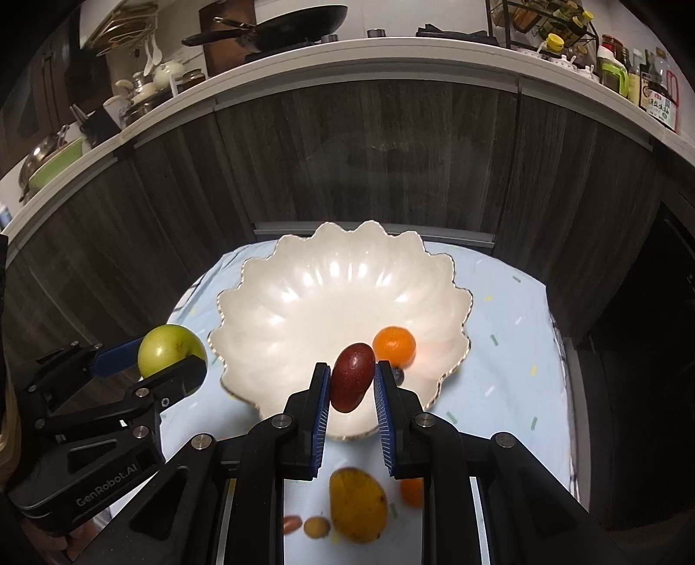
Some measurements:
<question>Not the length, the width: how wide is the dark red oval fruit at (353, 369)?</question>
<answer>around 1.8 cm</answer>
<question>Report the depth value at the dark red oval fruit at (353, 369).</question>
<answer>around 11.4 cm</answer>
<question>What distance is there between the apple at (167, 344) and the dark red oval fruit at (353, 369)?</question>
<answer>around 10.9 cm</answer>
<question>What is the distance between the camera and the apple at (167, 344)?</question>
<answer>around 12.8 cm</answer>
